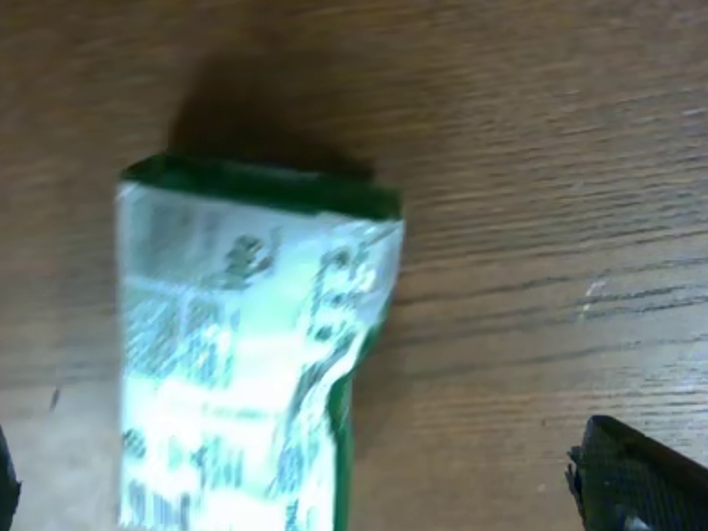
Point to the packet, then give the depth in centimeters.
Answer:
(253, 360), 11.6 centimeters

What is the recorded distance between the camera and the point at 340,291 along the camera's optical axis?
0.111m

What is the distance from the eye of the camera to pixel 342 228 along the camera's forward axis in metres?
0.107

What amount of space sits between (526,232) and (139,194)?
8.6 centimetres

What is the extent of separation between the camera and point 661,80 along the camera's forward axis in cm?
12.6

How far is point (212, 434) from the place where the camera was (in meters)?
0.122

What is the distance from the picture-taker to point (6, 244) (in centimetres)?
14.1

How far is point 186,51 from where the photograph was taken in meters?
0.123

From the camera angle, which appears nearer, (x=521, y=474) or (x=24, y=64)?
(x=24, y=64)

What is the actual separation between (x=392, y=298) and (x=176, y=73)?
2.88 inches

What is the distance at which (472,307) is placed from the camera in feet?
0.480

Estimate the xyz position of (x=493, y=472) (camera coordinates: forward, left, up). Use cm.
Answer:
(16.5, -3.7, -5.6)

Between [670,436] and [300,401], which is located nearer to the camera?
[300,401]

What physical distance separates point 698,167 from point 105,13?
0.133 meters

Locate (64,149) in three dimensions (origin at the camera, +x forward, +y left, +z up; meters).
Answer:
(0.132, 0.069, 0.028)

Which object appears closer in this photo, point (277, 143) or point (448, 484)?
point (277, 143)

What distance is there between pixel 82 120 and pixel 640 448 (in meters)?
0.126

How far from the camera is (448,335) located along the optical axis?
14.9 centimetres
